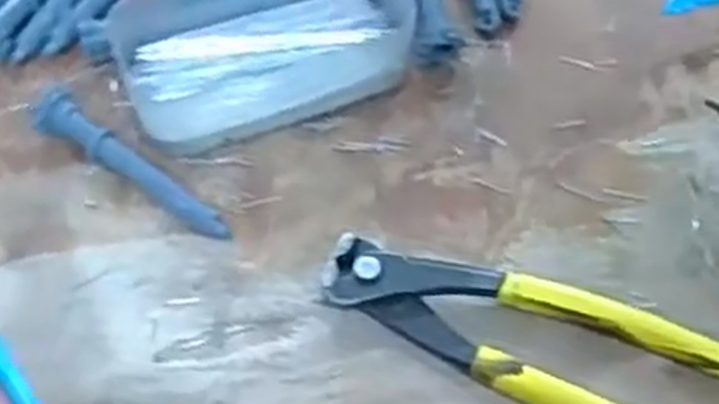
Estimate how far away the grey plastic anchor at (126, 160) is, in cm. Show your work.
Opposite edges: (44, 95), (224, 239)
Actual span ≈ 9.0 cm
Apparent span = √((224 - 44)² + (239 - 95)²) = 231 px
Focal length ≈ 1050 px
Depth = focal length × actual span / apparent span = 1050 × 9.0 / 231 = 40.9 cm
